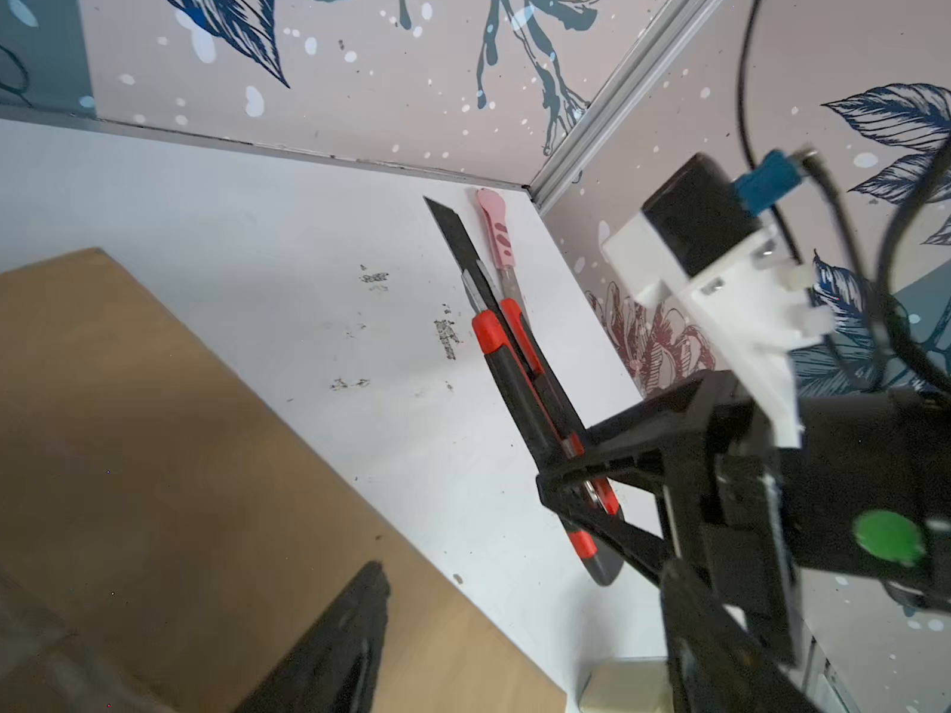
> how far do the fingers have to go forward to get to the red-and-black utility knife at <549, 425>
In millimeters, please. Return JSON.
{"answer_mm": 95}
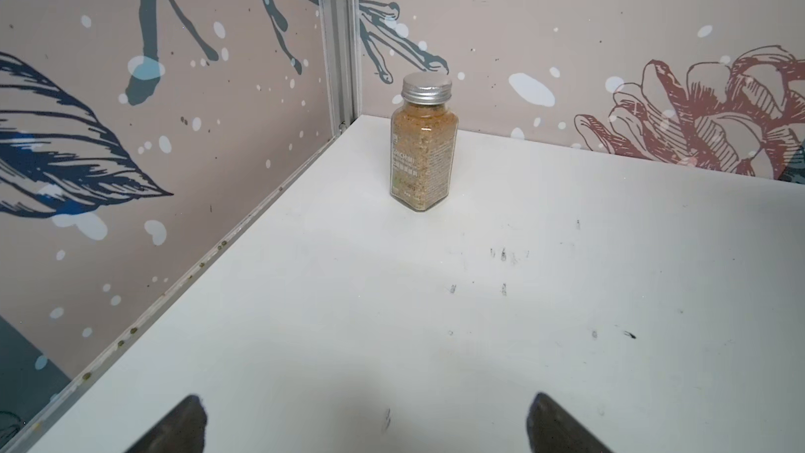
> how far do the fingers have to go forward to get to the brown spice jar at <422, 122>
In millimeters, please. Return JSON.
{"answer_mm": 232}
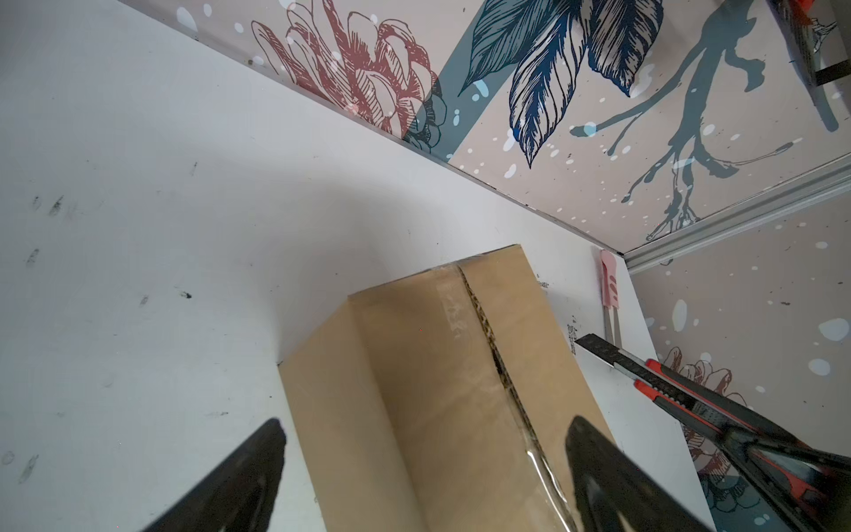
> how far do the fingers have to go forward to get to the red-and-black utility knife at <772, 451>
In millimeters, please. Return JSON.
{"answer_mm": 74}
